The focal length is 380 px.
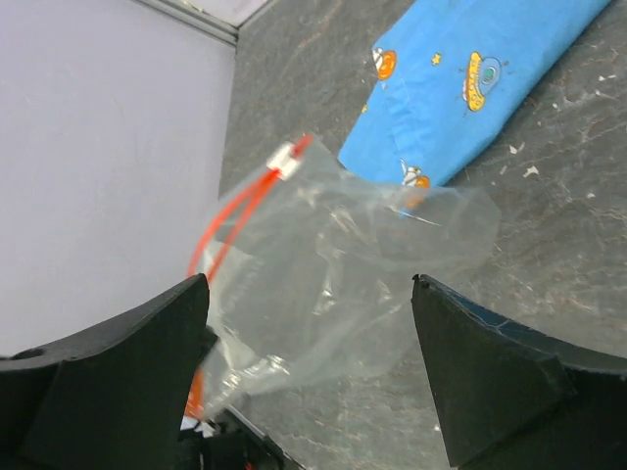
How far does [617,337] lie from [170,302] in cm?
27.7

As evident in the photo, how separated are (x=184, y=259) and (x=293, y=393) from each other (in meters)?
0.43

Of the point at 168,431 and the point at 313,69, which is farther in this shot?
the point at 313,69

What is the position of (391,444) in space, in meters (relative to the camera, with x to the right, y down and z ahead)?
(0.076, 0.204, 0.371)

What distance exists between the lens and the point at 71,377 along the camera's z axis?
0.07 metres

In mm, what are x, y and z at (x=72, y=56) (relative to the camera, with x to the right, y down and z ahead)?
(-432, -323, 679)

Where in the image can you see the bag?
[342,274]

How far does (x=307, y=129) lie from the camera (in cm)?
54.9

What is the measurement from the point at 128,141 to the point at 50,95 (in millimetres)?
142

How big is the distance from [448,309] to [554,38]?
0.890 feet

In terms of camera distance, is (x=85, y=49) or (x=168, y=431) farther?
(x=85, y=49)

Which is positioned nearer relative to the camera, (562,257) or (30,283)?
(562,257)

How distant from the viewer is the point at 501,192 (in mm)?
316

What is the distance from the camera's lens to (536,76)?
0.936 ft

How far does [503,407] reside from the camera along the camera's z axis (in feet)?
0.26

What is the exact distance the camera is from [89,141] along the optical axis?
70.2 centimetres

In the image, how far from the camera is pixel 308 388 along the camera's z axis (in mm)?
478

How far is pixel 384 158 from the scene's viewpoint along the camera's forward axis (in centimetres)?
42.0
